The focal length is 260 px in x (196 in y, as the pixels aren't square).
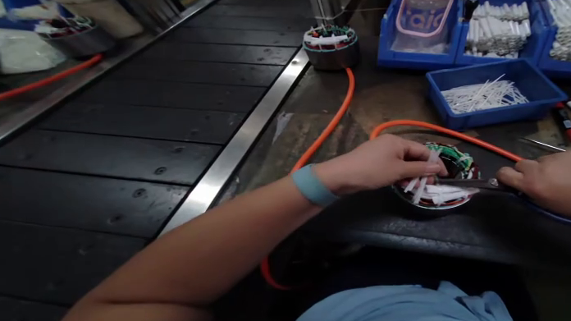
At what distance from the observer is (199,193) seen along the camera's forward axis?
0.480 meters

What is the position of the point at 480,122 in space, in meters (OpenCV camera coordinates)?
(0.305, -0.082, 0.339)

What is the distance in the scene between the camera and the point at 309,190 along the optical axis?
227mm

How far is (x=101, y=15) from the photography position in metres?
0.847

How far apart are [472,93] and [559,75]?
7.83 inches

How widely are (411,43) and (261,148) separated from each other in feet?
1.422

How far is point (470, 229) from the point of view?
284mm

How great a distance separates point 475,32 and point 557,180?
46.8 centimetres

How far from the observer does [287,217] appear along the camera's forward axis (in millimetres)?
243

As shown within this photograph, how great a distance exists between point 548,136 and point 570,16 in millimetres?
291

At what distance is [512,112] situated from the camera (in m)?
0.312

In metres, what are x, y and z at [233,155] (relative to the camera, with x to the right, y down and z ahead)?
(-0.082, -0.012, 0.511)

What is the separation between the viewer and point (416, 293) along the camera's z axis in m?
0.345

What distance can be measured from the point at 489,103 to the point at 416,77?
0.178 m

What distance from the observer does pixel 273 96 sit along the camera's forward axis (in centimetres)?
57.5

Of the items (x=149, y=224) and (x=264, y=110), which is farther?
(x=264, y=110)

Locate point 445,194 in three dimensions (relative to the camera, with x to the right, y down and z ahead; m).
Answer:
(0.173, 0.052, 0.252)

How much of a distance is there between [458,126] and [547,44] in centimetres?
27.9

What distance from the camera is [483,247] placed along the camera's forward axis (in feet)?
0.887

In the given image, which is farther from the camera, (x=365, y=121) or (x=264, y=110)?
(x=264, y=110)
